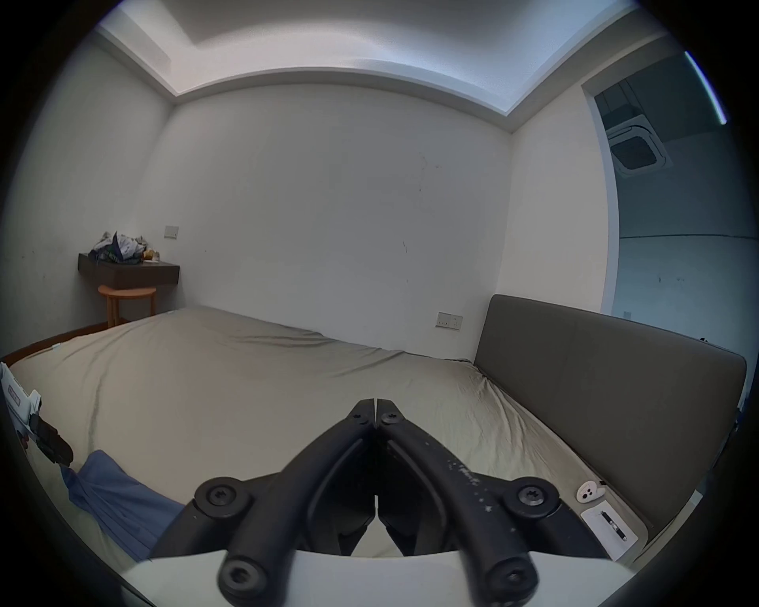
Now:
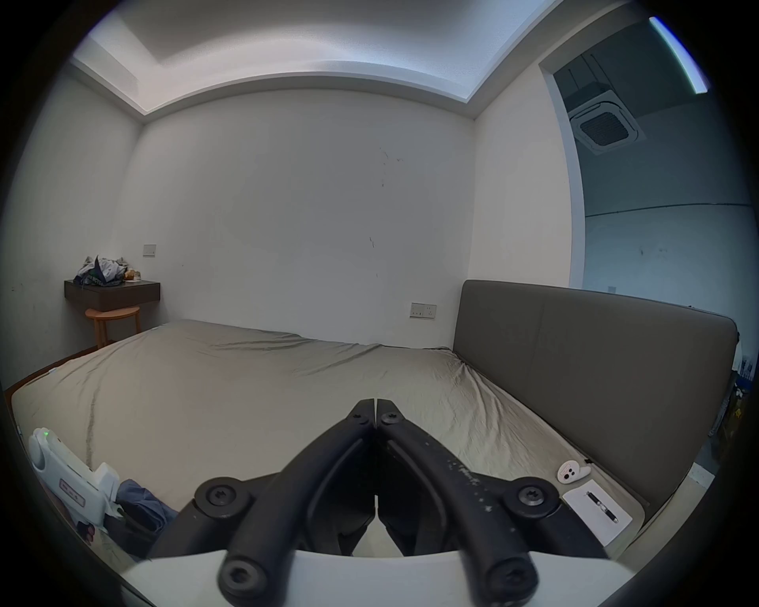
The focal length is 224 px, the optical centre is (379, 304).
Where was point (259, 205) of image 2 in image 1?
[291, 197]
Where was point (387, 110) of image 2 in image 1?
[428, 115]
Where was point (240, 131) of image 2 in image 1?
[276, 120]
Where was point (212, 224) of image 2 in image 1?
[240, 211]
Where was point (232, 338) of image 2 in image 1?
[252, 331]
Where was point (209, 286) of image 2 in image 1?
[231, 275]
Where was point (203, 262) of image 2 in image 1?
[227, 250]
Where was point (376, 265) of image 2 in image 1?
[407, 271]
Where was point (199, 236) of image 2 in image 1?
[225, 223]
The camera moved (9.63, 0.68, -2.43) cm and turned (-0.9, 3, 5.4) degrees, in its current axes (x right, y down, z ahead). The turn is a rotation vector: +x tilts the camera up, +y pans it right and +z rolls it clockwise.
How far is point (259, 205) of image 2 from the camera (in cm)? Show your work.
Same point in image 1: (291, 197)
Lens distortion: too large to triangulate
Depth ≈ 122.7 cm
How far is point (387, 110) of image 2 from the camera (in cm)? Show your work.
Same point in image 1: (428, 115)
Lens distortion: too large to triangulate
Depth ≈ 124.4 cm
